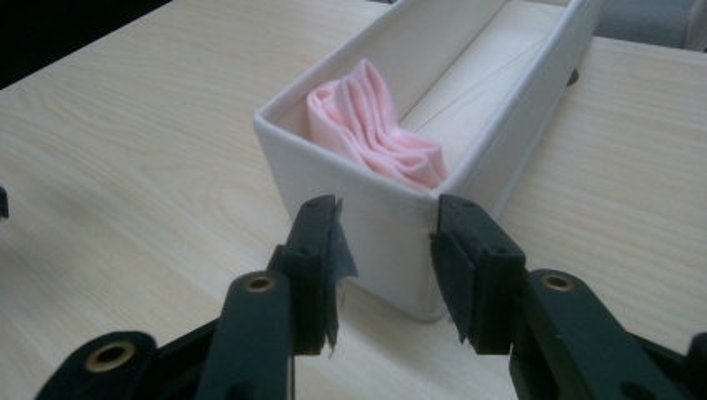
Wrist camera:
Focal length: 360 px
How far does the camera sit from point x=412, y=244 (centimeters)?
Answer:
Depth: 15.0 cm.
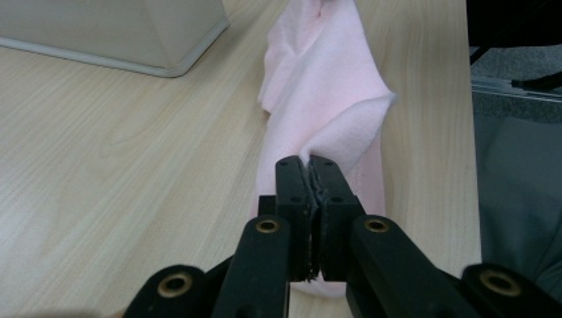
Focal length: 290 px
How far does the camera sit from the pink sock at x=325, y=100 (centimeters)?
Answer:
Depth: 14.5 cm.
